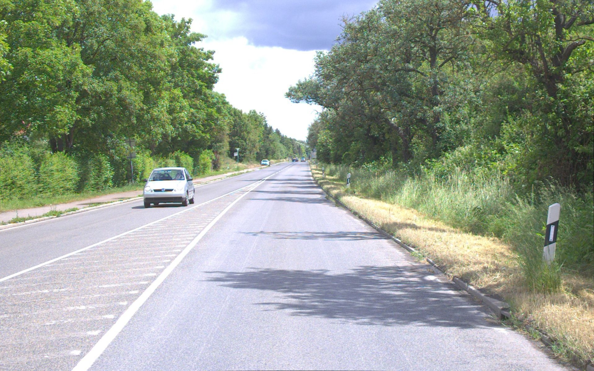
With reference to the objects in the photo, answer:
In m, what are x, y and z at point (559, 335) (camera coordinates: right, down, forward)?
(2.19, 1.27, 8.76)

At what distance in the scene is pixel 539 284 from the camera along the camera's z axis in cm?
1180

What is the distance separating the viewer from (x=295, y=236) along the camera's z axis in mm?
22713

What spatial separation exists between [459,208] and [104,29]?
32.5 m

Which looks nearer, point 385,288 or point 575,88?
point 385,288

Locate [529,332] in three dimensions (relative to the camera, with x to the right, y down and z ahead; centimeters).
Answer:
(217, 139, 984)

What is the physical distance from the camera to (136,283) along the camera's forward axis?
1358 cm

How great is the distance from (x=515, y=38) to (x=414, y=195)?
1662 centimetres

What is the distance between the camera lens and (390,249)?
1937 centimetres

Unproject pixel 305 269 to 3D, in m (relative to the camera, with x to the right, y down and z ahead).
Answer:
(0.15, 1.28, 15.64)

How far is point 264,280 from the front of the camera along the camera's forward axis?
14.1 metres

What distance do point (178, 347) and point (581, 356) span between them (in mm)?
3262

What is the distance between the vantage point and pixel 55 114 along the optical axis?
149 ft

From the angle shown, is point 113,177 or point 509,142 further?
point 113,177

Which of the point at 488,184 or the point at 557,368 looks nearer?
the point at 557,368

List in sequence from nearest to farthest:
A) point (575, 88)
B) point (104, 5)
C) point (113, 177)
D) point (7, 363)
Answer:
1. point (7, 363)
2. point (575, 88)
3. point (104, 5)
4. point (113, 177)

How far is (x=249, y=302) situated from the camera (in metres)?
11.7

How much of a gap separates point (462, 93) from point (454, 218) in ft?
53.5

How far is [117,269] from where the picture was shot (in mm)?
15256

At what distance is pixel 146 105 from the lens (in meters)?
54.2

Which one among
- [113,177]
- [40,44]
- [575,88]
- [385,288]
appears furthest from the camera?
[113,177]

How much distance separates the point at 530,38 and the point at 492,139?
37.5 feet

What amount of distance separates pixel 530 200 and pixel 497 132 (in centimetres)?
1222
